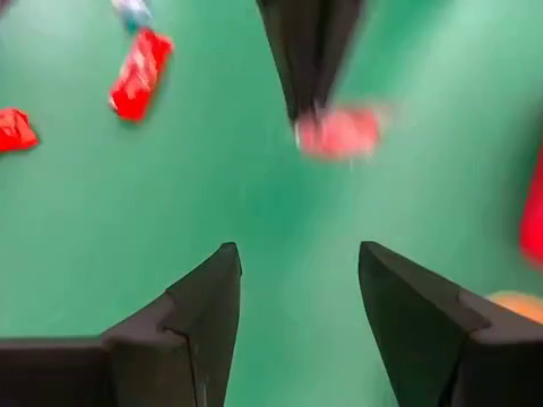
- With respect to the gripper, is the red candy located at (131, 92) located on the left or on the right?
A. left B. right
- A
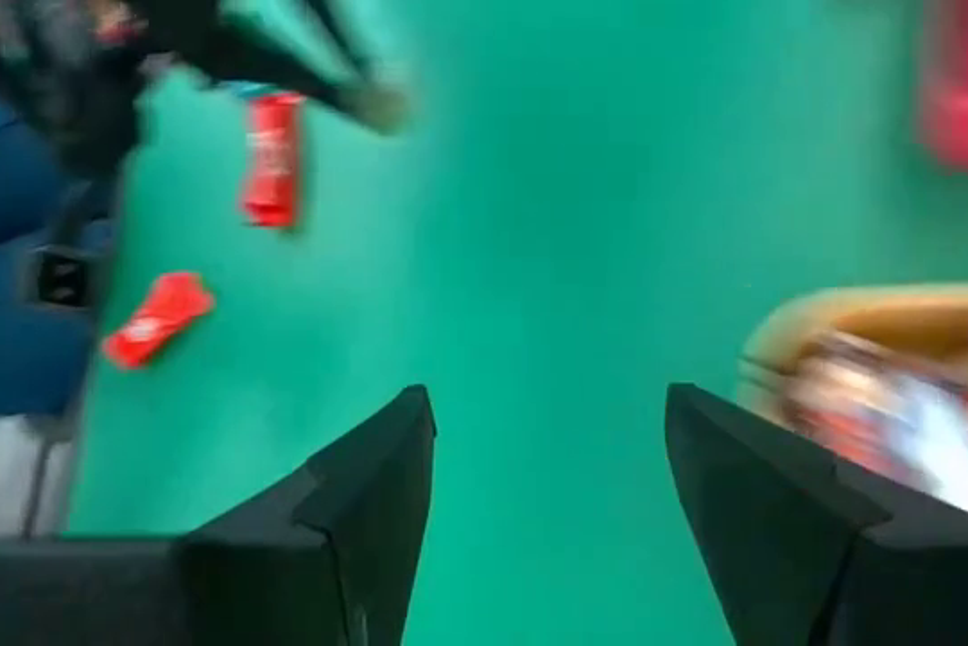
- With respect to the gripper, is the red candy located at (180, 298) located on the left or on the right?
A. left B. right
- A
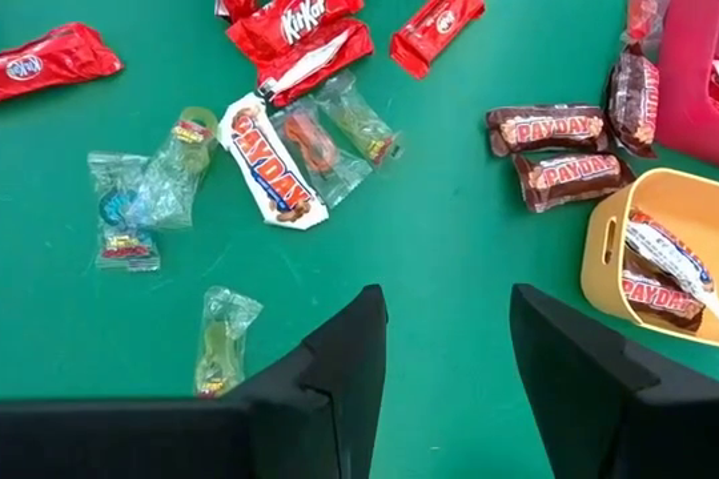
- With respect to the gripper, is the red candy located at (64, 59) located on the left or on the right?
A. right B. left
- B
